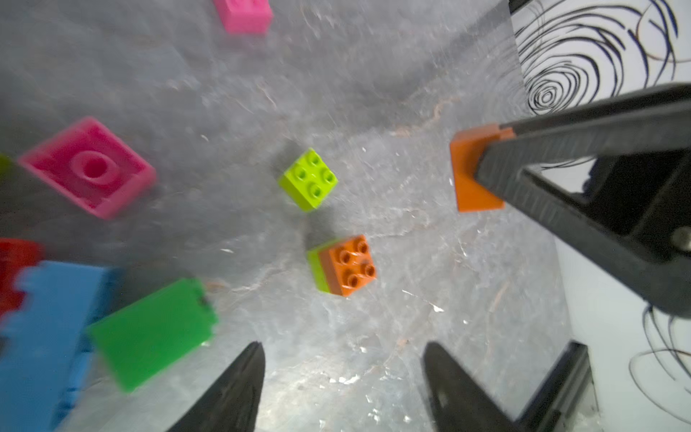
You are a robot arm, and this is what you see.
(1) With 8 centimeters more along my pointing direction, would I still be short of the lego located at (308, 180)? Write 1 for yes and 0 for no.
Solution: 1
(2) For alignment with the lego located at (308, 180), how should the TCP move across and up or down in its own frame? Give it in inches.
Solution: Left: 1.0 inches; up: 1.2 inches
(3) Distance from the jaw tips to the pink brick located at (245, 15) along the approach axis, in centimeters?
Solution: 15.0 centimeters
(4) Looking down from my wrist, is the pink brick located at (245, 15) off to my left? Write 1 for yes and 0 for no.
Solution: 1
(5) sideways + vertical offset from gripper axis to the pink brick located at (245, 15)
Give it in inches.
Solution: Left: 2.7 inches; up: 5.1 inches
